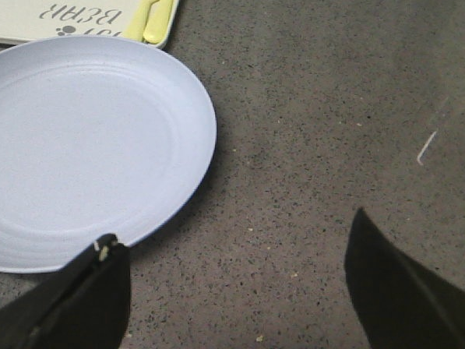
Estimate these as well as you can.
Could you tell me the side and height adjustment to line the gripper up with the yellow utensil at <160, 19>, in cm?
Left 7.8 cm, up 5.9 cm.

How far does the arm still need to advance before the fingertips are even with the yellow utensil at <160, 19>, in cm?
34.3 cm.

